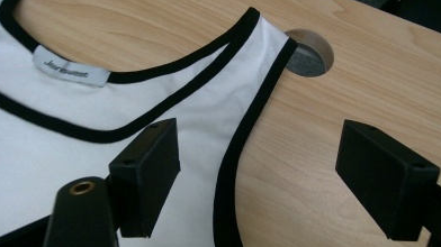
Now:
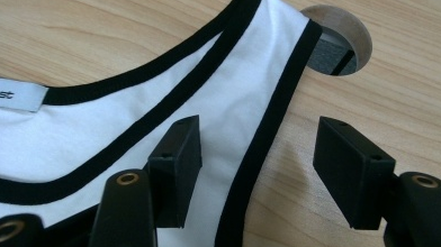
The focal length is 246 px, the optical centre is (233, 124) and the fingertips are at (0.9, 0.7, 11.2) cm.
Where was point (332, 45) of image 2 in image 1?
[307, 56]
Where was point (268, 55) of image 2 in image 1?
[260, 60]
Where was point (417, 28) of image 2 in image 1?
[367, 49]
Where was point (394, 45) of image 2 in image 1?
[349, 59]
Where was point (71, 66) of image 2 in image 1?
[125, 59]
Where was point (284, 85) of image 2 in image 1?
[268, 80]
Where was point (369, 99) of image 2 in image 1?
[328, 93]
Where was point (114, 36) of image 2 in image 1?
[154, 41]
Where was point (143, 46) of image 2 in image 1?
[174, 49]
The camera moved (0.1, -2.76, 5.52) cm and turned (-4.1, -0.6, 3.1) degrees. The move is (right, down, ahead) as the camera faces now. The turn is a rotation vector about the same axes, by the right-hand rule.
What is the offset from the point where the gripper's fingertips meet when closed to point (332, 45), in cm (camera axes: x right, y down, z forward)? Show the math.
Same point in image 1: (307, 56)
Lens distortion: small
Without the rotation = (307, 56) rotated by (4.1, 0.6, -3.1) degrees = (307, 32)
Disparity in x = 307 − 332 = -25 px
Pixels from centre = 307 − 233 = 74 px
Depth = (focal length × move right − pixels from centre × move ahead) ÷ disparity = (246 × 0.1 − 74 × 5.52) ÷ (-25) = (24.6 − 408.48) ÷ (-25) = -383.88 ÷ (-25) = 15.4 cm
Right of the camera = (x − centre x) × depth ÷ focal length = (332 − 233) × 15.4 ÷ 246 = 6.2 cm
Down from the camera = (y − centre y) × depth ÷ focal length = (45 − 124) × 15.4 ÷ 246 = -4.9 cm
From the fingertips = (right, down, depth) − fingertips = (6.2, -4.9, 15.4) − (0.9, 0.7, 11.2) = (5.3, -5.6, 4.2) cm
Between the fingers? no
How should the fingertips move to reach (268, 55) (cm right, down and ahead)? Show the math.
Same point in image 1: (260, 60)
Lens distortion: small
Without the rotation = (260, 60) rotated by (4.1, 0.6, -3.1) degrees = (259, 39)
Disparity in y = 39 − 55 = -16 px
Pixels from centre = 39 − 124 = -85 px
Depth = (focal length × move down − pixels from centre × move ahead) ÷ disparity = (246 × (-2.76) − (-85) × 5.52) ÷ (-16) = (-678.96 − (-469.2)) ÷ (-16) = -209.76 ÷ (-16) = 13.1 cm
Right of the camera = (x − centre x) × depth ÷ focal length = (268 − 233) × 13.1 ÷ 246 = 1.9 cm
Down from the camera = (y − centre y) × depth ÷ focal length = (55 − 124) × 13.1 ÷ 246 = -3.7 cm
From the fingertips = (right, down, depth) − fingertips = (1.9, -3.7, 13.1) − (0.9, 0.7, 11.2) = (1.0, -4.4, 1.9) cm
Between the fingers? no
